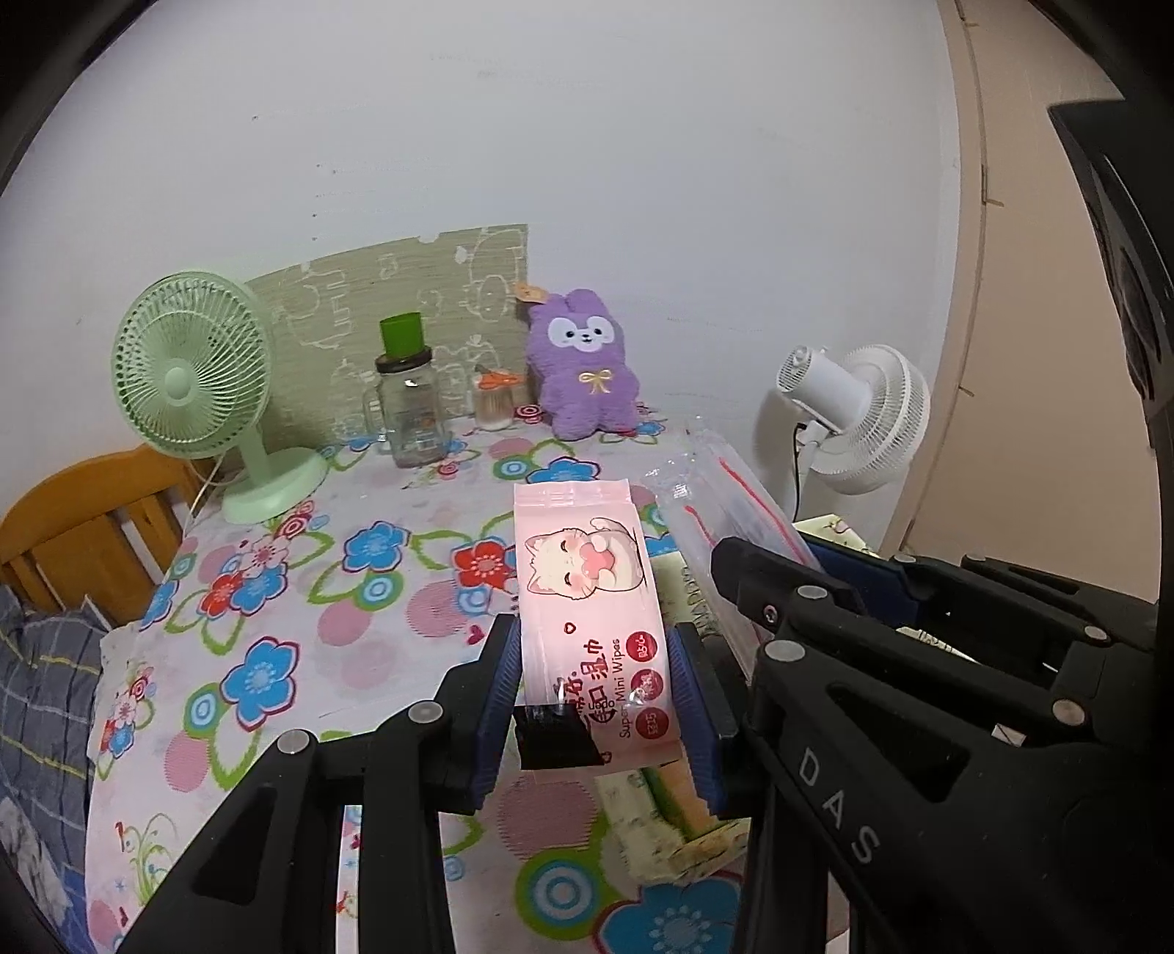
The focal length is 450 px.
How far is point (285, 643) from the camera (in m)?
0.310
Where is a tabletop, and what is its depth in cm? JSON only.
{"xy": [308, 588], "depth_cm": 36.4}
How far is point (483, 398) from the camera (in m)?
0.586
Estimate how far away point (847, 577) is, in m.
0.112
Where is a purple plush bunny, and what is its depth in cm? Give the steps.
Location: (583, 368)
Edge pixels: (527, 369), (625, 357)
Apparent size = √((625 − 527)² + (369 − 357)²) = 99 px
Real size ≈ 13.3 cm
Depth = focal length × real size ÷ apparent size = 450 × 13.3 ÷ 99 = 60.5 cm
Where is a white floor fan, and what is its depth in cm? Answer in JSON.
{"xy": [851, 419], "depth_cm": 66.9}
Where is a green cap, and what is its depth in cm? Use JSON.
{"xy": [401, 334], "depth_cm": 45.7}
